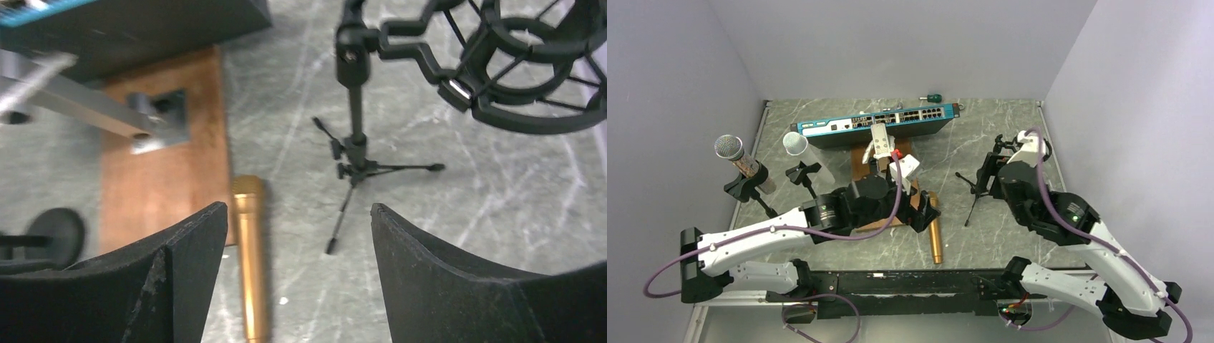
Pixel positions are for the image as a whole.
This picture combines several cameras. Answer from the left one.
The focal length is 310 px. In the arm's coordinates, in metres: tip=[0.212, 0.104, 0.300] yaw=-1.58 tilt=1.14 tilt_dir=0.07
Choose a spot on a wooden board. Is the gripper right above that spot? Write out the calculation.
Wooden board: at (168, 164)
Where the gripper would land: (345, 238)
Error right in the picture ≈ -0.274 m
Error up in the picture ≈ 0.116 m
Picture right, in the arm's axes = (cos(yaw), sin(yaw)) = (cos(-1.58), sin(-1.58)) = (-0.009, -1.000)
Picture up, in the arm's axes = (-sin(yaw), cos(yaw)) = (1.000, -0.009)
Move = error right · picture right + error up · picture up = -0.274 · (-0.009, -1.000) + 0.116 · (1.000, -0.009) = (0.118, 0.273) m
New position = tip + move = (0.212, 0.104) + (0.118, 0.273) = (0.330, 0.377) m
Distance to move = √(0.118² + 0.273²) = 0.297 m
Lined up (within 0.02 m)? 0.297 ≥ 0.02, so no
